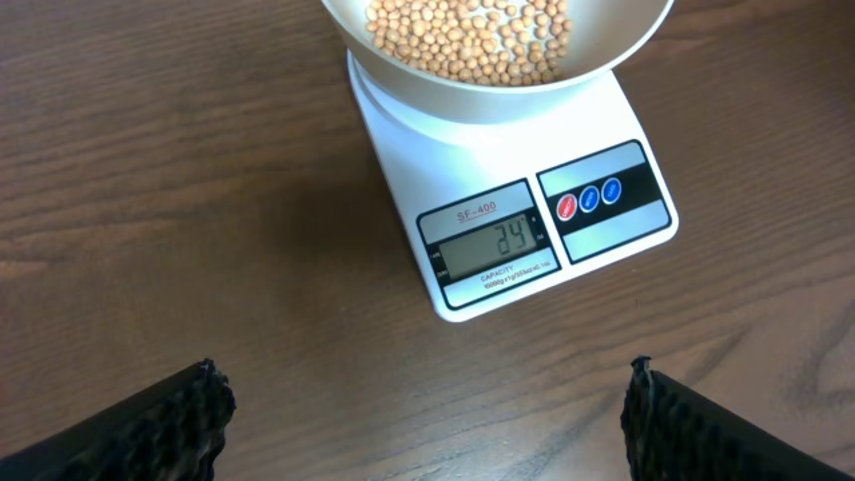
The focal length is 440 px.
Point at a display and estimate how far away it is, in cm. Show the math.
Location: (497, 242)
Edge pixels: (445, 262), (529, 230)
Apparent size = √((529 - 445)² + (262 - 230)²) = 90 px
True size ≈ 5.0 cm
Distance from the camera = focal length · true size / apparent size = 440 · 5.0 / 90 = 24.4 cm
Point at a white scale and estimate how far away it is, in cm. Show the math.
Location: (532, 198)
Edge pixels: (391, 194), (627, 102)
Apparent size = √((627 - 391)² + (194 - 102)²) = 253 px
True size ≈ 15.1 cm
Distance from the camera = focal length · true size / apparent size = 440 · 15.1 / 253 = 26.3 cm
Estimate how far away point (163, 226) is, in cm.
25.0
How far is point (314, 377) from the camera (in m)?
0.235
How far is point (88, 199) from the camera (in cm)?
25.1
